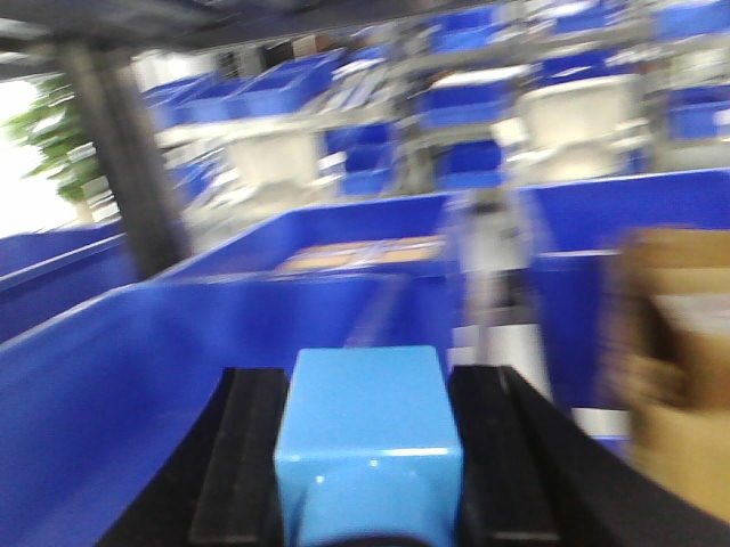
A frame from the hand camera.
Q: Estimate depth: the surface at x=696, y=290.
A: around 46.2 cm
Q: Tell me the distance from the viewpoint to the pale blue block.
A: around 8.5 cm
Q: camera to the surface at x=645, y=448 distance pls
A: around 25.1 cm
